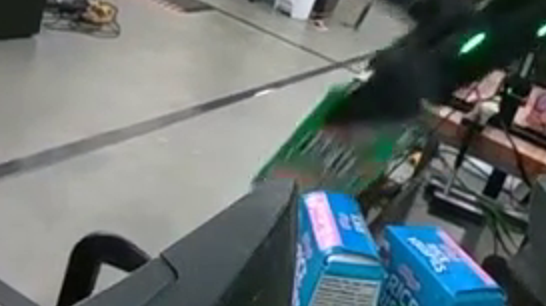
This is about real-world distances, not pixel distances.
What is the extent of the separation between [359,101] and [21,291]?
1.596 m

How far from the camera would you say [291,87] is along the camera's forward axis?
154.51 inches

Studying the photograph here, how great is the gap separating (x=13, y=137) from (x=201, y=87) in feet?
3.801

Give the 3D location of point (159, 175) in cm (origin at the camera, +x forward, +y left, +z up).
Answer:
(262.0, 43.1, -7.8)

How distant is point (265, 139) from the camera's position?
10.473ft

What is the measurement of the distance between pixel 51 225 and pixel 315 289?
77.13 inches

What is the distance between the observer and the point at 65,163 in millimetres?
2501

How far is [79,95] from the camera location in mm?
3009

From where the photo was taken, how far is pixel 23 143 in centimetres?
254.4

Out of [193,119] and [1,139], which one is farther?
[193,119]

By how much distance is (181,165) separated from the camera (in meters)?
2.733

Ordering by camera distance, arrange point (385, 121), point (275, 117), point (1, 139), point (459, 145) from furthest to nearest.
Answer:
point (275, 117)
point (1, 139)
point (459, 145)
point (385, 121)

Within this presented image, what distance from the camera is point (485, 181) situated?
2616 millimetres

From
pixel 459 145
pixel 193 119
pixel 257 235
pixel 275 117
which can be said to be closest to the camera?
pixel 257 235

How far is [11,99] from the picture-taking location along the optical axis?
110.81 inches

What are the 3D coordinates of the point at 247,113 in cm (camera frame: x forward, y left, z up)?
(339.5, 12.4, 21.2)

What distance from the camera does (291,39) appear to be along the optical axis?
15.819 ft

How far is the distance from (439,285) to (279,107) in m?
3.245

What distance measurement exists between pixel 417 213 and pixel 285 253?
8.645 feet

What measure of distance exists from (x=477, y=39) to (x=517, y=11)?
0.037 meters

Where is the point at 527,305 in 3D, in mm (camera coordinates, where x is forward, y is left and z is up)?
(679, -273, -163)

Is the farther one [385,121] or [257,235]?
[385,121]

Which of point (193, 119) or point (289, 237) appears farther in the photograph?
point (193, 119)
